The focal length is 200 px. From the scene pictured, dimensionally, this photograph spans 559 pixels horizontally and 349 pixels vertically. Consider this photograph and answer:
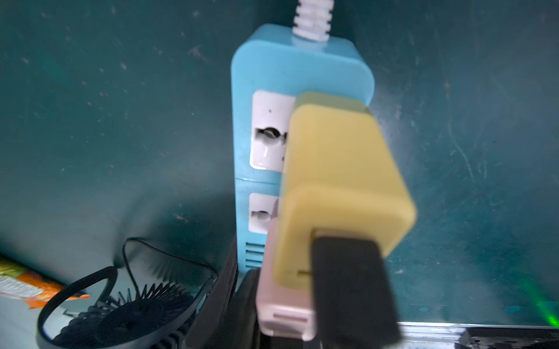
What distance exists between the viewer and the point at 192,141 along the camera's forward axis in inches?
5.08

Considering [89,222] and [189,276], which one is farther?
[189,276]

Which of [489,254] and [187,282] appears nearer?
[489,254]

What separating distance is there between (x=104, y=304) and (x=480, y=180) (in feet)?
1.283

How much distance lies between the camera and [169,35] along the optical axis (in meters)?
0.094

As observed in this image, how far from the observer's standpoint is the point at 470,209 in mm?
136

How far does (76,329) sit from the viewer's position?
0.209m

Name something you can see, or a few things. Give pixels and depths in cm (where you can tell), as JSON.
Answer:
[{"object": "round black plastic fan", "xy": [130, 317], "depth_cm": 22.3}, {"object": "ribbed white cord", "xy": [312, 18]}, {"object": "blocky plastic yellow adapter", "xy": [338, 168]}]

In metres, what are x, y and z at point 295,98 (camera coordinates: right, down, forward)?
(0.004, -0.025, 0.073)

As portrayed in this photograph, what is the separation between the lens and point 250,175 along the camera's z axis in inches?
3.81

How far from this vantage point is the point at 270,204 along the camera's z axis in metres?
0.105

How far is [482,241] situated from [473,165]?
81mm

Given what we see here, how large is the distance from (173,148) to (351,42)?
0.121 metres

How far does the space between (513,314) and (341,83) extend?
0.339 metres

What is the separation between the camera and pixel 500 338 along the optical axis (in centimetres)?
25.2

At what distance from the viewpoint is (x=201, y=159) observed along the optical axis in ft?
0.450

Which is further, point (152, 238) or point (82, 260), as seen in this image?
point (82, 260)

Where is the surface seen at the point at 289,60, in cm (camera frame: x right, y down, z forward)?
(0.2, -3.5, 6.7)
